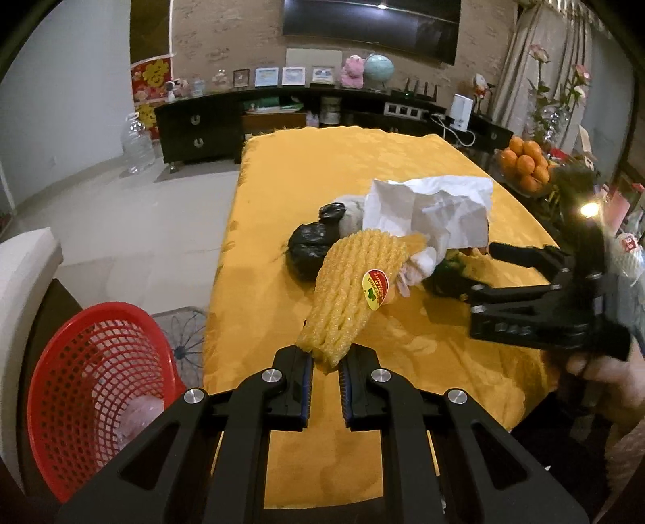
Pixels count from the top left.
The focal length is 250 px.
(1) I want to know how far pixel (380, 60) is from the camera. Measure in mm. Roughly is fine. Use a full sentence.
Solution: Judging by eye, pixel (380, 60) is 1049 mm from the camera.
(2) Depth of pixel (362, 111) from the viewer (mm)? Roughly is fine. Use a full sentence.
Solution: The photo places pixel (362, 111) at a depth of 1194 mm.
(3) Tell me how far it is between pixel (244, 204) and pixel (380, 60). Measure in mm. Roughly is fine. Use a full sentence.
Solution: The vector from pixel (244, 204) to pixel (380, 60) has a length of 1428 mm.
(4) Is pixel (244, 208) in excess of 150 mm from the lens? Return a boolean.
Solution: True
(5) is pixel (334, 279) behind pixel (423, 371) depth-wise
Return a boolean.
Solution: False
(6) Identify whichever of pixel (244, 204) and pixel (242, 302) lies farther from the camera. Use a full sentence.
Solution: In terms of distance to the camera, between pixel (244, 204) and pixel (242, 302) the larger belongs to pixel (244, 204).
